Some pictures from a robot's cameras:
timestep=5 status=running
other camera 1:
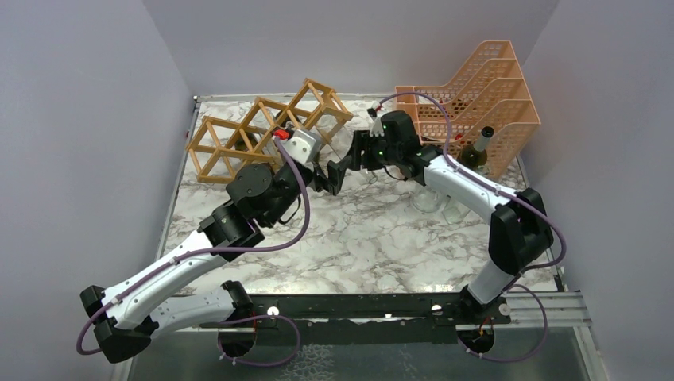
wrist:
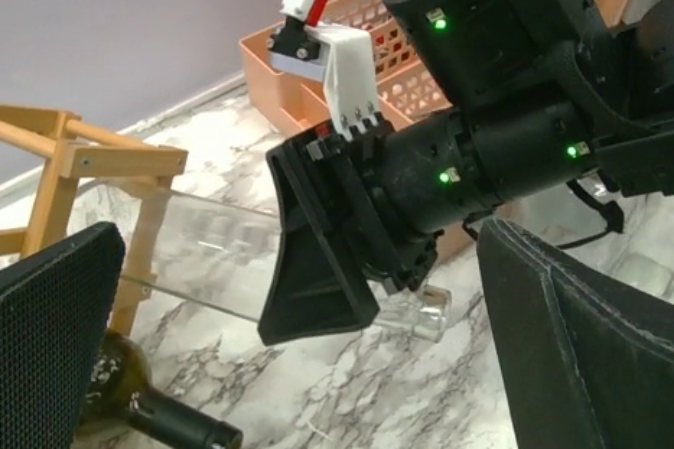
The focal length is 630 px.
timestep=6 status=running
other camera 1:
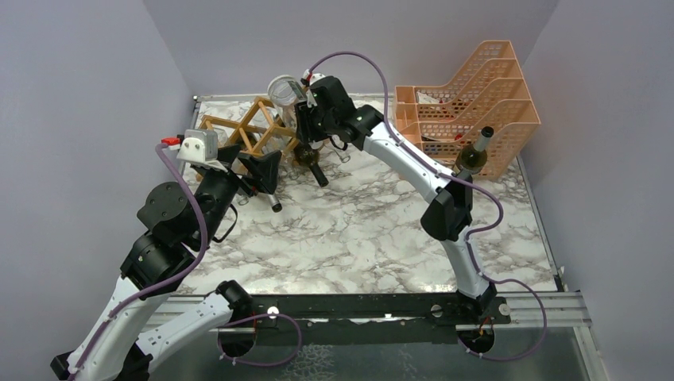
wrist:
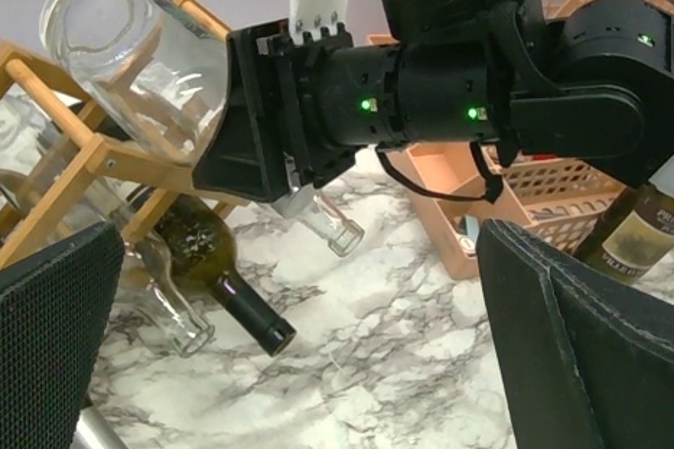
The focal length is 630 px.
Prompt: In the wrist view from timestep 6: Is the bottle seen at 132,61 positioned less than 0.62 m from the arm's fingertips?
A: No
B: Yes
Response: B

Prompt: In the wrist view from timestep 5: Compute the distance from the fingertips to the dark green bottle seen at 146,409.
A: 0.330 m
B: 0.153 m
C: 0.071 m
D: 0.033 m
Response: A

